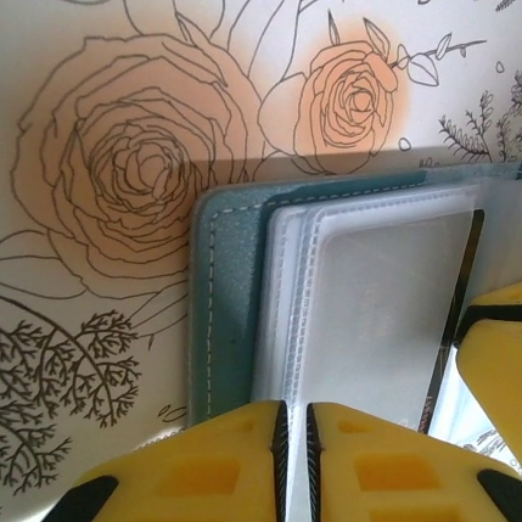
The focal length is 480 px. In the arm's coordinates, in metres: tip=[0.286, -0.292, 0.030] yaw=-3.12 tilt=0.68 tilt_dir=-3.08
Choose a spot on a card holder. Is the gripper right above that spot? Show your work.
Card holder: pixel (225, 298)
Spot straight below the gripper: (278, 405)
Gap right in the image ≈ -0.007 m
Gap up in the image ≈ 0.026 m
Image right, in the arm's axes = (cos(yaw), sin(yaw)) = (cos(-3.12), sin(-3.12)) = (-1.000, -0.022)
Image up, in the arm's axes = (-sin(yaw), cos(yaw)) = (0.022, -1.000)
Move = gap right * image right + gap up * image up = -0.007 * (-1.000, -0.022) + 0.026 * (0.022, -1.000) = (0.008, -0.026) m
New position = tip + move = (0.286, -0.292) + (0.008, -0.026) = (0.294, -0.318) m
Length of the move = sqrt(0.008^2 + (-0.026)^2) = 0.027 m
Lined up (within 0.02 m)? 0.027 >= 0.02, so no
